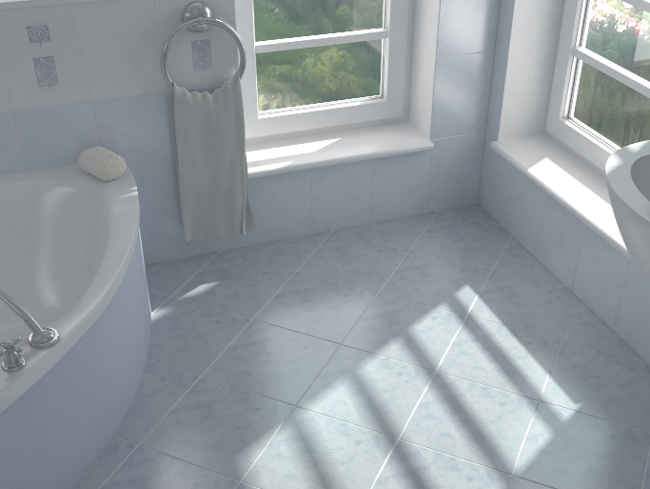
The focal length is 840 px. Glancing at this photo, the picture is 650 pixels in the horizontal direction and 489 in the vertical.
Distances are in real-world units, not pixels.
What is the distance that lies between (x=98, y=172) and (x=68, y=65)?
350 millimetres

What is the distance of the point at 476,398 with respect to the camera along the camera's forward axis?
2557 mm

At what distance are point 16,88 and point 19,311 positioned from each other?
3.18 ft

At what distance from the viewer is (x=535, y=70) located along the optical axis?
3.27 m

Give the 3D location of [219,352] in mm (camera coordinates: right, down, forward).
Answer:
(-346, 353, 2757)

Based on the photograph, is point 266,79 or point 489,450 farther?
point 266,79

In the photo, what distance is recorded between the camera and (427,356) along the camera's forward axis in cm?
274

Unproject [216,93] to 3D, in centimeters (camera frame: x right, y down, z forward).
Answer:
(-37, -51, 291)

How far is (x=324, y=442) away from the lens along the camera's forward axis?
2.40m

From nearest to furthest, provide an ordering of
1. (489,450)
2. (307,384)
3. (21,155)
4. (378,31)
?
(489,450), (307,384), (21,155), (378,31)

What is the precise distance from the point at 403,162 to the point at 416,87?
306 mm

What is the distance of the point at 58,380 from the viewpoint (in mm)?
2111

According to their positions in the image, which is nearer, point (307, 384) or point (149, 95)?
point (307, 384)

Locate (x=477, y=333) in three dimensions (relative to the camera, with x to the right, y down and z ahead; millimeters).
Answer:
(516, 300, 2840)

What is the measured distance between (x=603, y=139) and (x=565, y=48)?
38cm

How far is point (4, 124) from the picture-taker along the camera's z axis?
2.77 metres

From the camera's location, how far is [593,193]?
2990 millimetres

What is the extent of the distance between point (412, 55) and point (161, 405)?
1720 millimetres

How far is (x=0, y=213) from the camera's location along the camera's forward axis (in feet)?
9.21

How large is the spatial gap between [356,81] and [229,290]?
983mm

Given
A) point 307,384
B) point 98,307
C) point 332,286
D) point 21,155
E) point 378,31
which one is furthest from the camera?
point 378,31

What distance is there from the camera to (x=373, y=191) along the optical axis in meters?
3.40

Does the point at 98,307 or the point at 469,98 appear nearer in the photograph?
the point at 98,307
